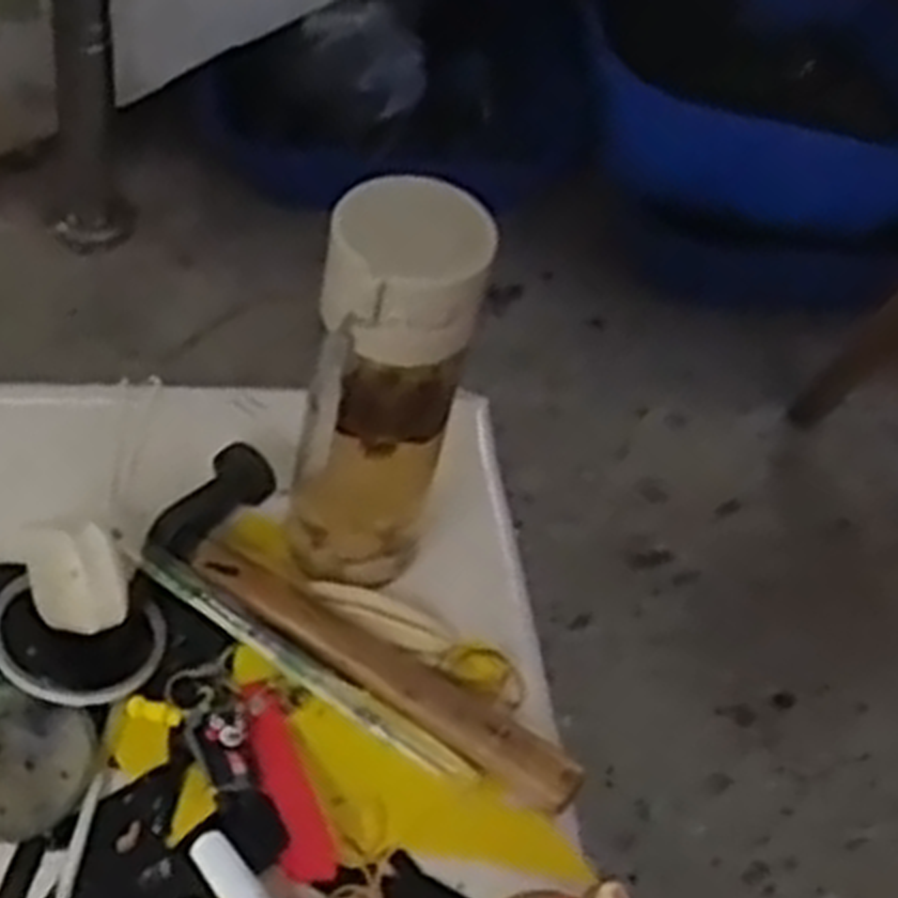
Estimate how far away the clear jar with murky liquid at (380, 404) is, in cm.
62.5
